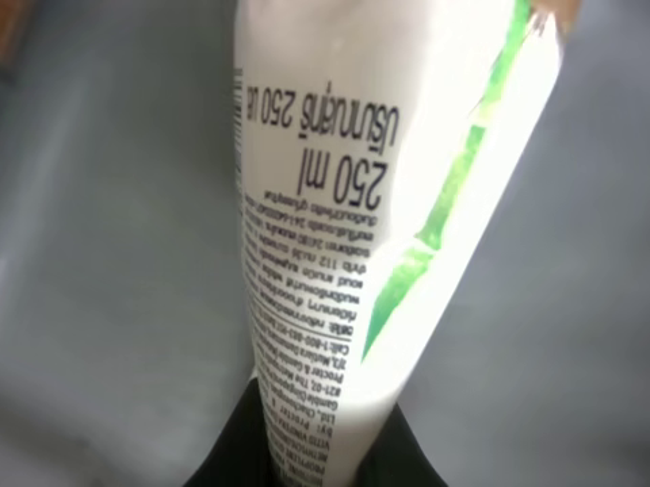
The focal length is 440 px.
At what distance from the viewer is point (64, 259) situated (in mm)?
137

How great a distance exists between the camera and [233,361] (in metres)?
0.141

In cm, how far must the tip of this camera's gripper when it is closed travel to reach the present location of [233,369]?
5.4

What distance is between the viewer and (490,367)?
138 millimetres

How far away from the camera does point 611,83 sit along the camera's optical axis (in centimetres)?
12.2

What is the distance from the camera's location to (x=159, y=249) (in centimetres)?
13.6

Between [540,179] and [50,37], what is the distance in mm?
144

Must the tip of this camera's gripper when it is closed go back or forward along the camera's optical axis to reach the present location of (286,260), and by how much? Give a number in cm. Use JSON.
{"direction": "back", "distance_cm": 3.5}

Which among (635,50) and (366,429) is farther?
(635,50)

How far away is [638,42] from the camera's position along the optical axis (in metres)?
0.120

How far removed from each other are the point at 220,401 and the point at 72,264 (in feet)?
0.214

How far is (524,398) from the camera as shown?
13.9 cm

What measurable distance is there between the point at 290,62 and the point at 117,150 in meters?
0.096

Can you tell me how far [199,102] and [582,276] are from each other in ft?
0.407

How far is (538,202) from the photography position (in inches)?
5.07

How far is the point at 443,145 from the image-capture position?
0.055 metres

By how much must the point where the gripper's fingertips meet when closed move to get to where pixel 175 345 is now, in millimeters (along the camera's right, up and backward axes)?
(-44, 1, -46)

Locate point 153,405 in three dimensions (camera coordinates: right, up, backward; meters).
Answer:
(-0.058, -0.054, -0.145)

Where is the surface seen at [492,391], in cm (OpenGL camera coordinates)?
(5.2, -4.6, -13.9)

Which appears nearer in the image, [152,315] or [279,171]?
[279,171]

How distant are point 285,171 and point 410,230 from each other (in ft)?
0.060

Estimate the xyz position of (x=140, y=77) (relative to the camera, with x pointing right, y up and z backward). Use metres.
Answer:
(-0.054, 0.049, -0.127)

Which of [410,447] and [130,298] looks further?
[130,298]

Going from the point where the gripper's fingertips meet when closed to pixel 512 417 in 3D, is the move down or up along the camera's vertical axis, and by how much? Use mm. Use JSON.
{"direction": "down", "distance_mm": 21}
